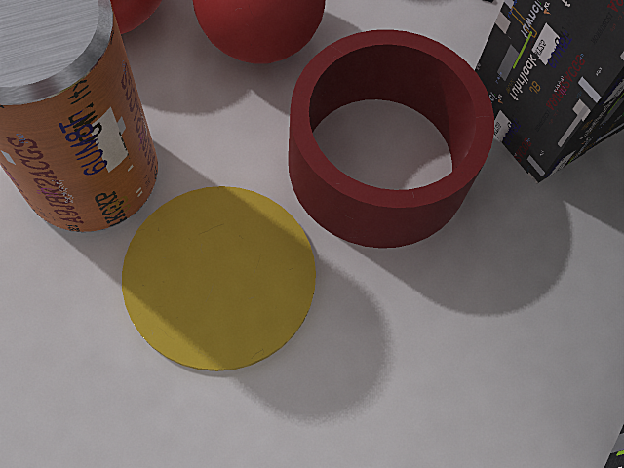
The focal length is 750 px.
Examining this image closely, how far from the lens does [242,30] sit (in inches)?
14.16

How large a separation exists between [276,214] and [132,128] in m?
0.09

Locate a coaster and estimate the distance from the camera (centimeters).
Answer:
[218, 278], 35.3 centimeters

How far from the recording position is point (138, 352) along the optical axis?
1.123 feet

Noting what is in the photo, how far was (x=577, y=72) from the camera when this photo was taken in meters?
0.31

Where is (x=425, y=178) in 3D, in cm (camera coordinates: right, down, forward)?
(5.8, -2.8, 38.3)

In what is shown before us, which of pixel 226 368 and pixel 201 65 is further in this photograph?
pixel 201 65

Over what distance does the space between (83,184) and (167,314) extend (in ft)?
0.23

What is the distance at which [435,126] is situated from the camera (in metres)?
0.39

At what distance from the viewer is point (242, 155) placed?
38.3cm

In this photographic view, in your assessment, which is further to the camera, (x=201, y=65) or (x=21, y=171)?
(x=201, y=65)

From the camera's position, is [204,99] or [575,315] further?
[204,99]

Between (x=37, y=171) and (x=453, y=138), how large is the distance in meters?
0.20

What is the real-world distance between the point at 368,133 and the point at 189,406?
16.4cm

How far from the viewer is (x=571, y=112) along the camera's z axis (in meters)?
0.33

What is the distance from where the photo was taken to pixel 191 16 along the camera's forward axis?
41.4 centimetres

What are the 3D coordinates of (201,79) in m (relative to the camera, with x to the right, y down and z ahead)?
(-0.059, -0.082, 0.399)

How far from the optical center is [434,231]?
368 mm
